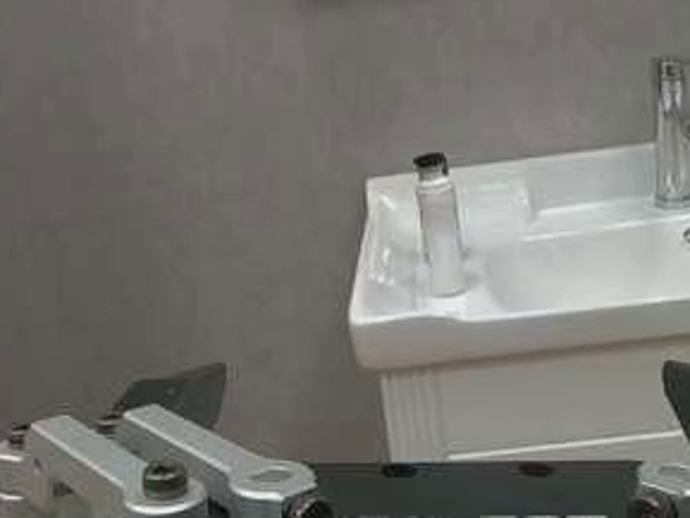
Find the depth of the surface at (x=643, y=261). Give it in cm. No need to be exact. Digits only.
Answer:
105
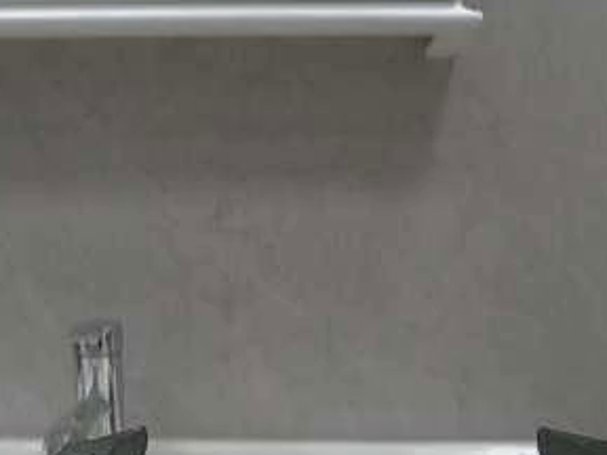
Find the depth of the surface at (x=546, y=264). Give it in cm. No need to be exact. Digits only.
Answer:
68
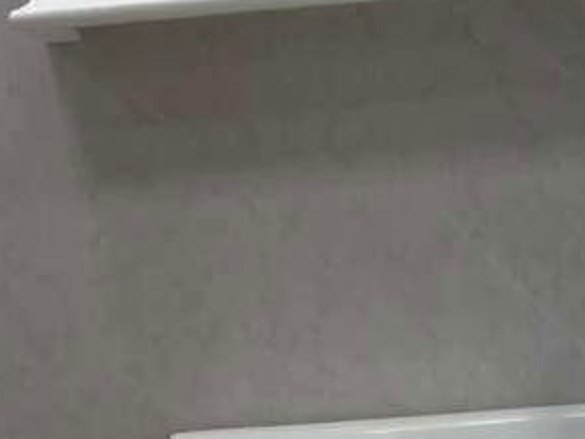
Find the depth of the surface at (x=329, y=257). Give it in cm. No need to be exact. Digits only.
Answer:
66
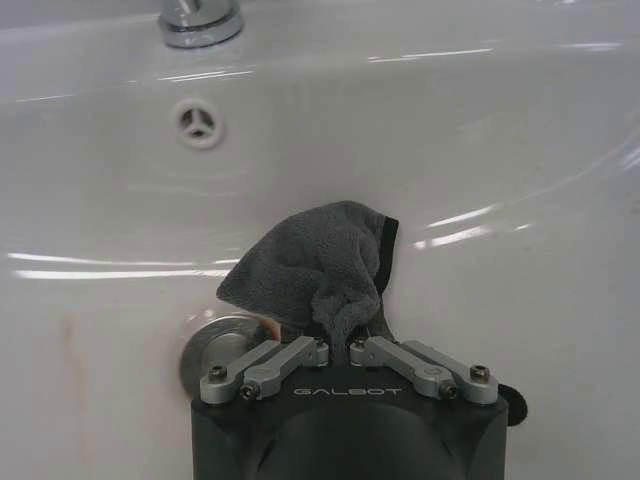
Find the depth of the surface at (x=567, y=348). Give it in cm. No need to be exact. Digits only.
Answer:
21
